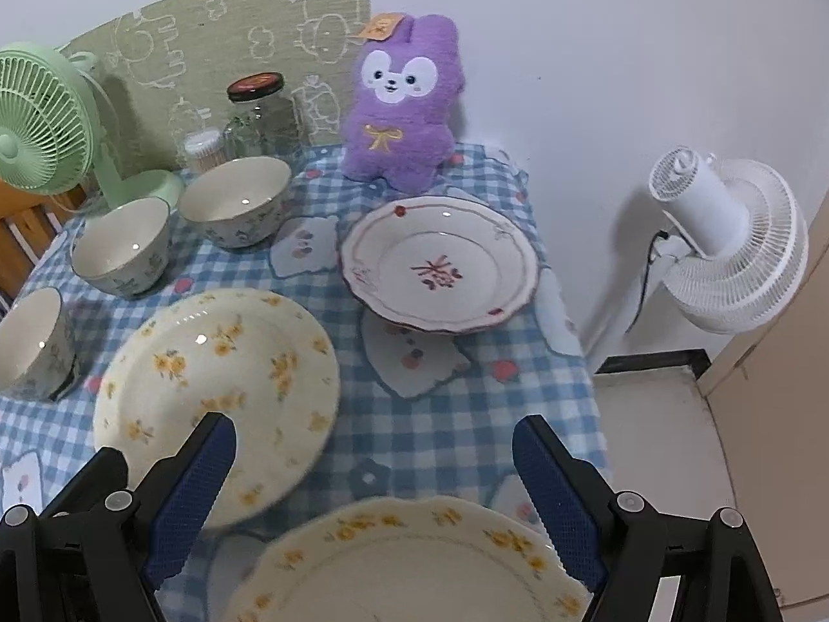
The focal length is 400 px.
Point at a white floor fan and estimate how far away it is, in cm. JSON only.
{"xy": [706, 275], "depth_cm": 43.0}
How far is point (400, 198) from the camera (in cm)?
46.3
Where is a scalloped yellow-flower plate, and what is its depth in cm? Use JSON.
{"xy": [245, 354], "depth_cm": 32.3}
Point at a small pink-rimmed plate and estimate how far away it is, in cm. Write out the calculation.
Pixel: (435, 263)
Opposite edges: (341, 247), (536, 281)
Span in pixels = sqrt((536 - 341)**2 + (281 - 247)**2) = 198 px
Actual span ~ 17.7 cm
Depth = focal length * actual span / span in pixels = 400 * 17.7 / 198 = 35.8 cm
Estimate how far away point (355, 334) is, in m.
0.340
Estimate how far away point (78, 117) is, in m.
0.297
